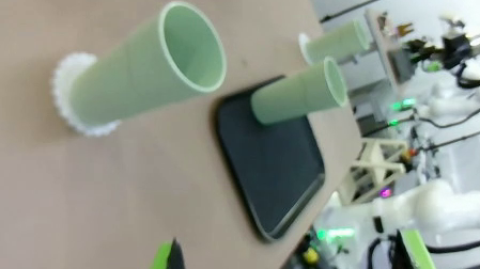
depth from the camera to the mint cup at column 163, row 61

The camera is 31.0 cm from the mint cup at column 163, row 61.

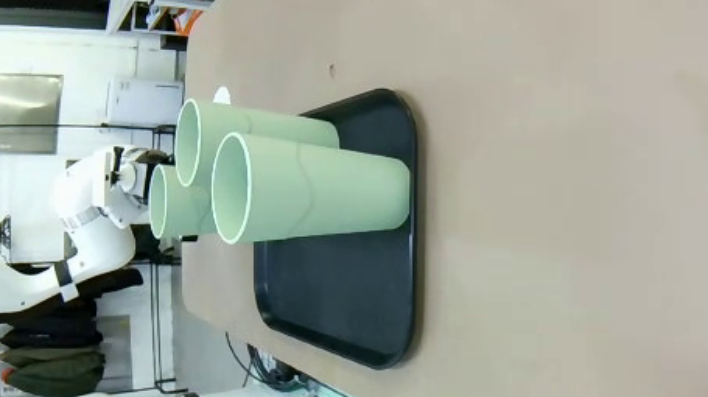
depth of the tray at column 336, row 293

The camera is 61.2 cm from the tray at column 336, row 293.

